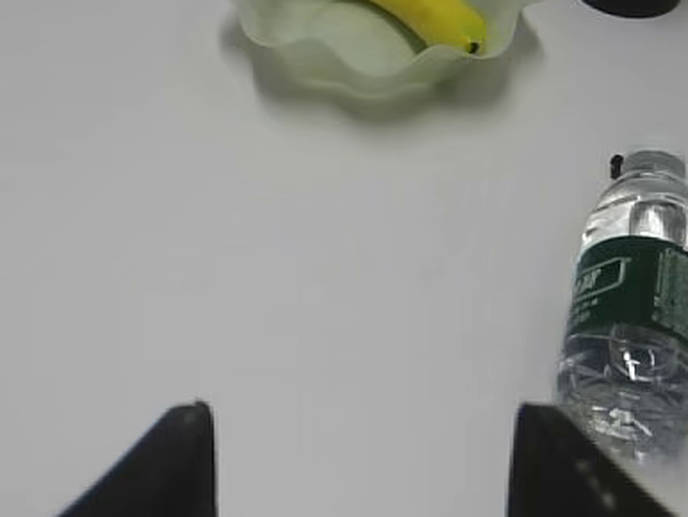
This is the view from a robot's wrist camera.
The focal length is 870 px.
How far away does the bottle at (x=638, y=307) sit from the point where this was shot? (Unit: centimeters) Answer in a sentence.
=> The distance from the camera to the bottle at (x=638, y=307) comes out to 38 cm.
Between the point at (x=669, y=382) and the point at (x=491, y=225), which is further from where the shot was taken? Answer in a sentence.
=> Looking at the point at (x=491, y=225) and the point at (x=669, y=382), the one further back is the point at (x=491, y=225).
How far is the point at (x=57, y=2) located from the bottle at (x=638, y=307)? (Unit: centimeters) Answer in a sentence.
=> The vector from the point at (x=57, y=2) to the bottle at (x=638, y=307) has a length of 45 cm.
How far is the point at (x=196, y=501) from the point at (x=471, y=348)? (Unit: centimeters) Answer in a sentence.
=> The distance of the point at (x=196, y=501) from the point at (x=471, y=348) is about 33 cm.
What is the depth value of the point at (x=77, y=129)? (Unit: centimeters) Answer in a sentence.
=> The camera sees the point at (x=77, y=129) at a depth of 53 cm.
